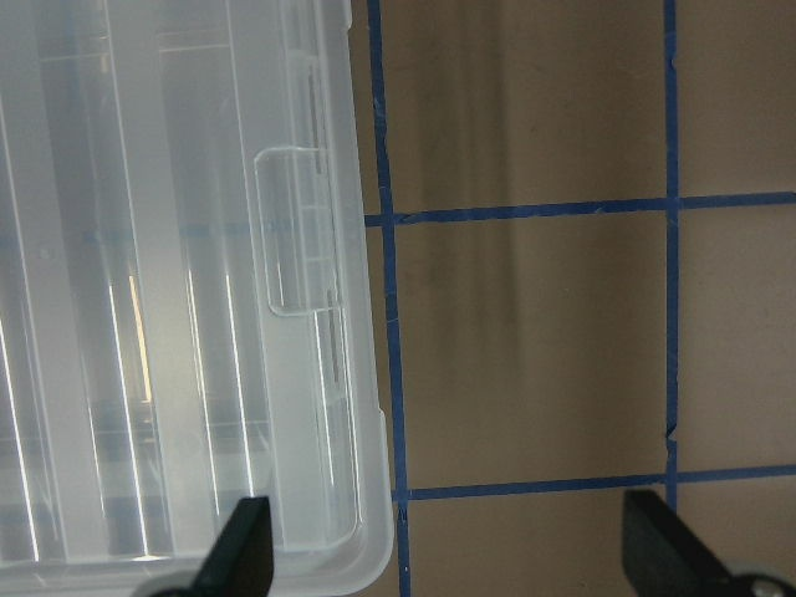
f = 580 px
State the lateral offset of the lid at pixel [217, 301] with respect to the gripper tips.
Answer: 14.1 centimeters to the left
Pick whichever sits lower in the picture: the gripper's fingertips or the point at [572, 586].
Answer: the point at [572, 586]
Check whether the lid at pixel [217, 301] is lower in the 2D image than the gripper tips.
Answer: no
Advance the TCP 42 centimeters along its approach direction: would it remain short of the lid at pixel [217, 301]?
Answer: no
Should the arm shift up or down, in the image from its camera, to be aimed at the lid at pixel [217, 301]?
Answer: up
